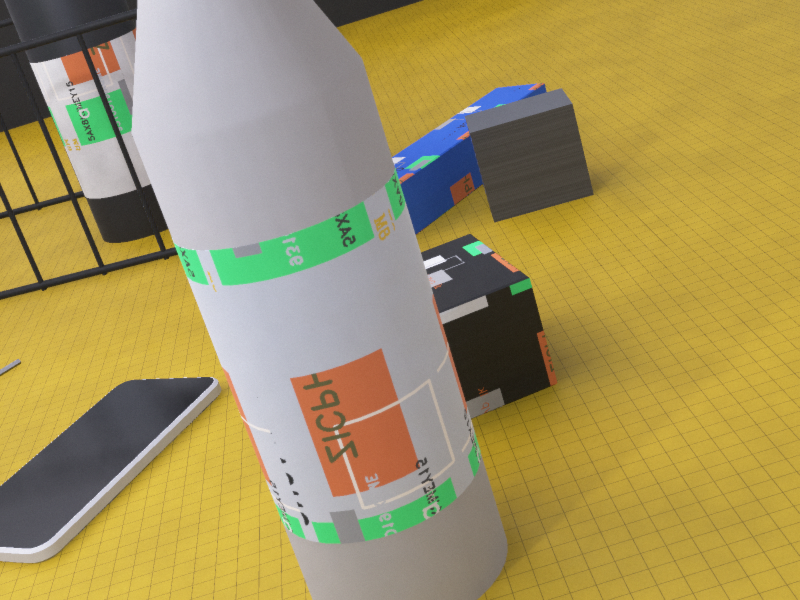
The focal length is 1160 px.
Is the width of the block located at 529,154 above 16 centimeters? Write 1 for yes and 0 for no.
0
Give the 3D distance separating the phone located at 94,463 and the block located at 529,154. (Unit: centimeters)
32.8 centimeters
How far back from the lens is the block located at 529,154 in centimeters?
72.8 centimeters
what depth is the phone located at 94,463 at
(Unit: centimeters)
57.3 centimeters
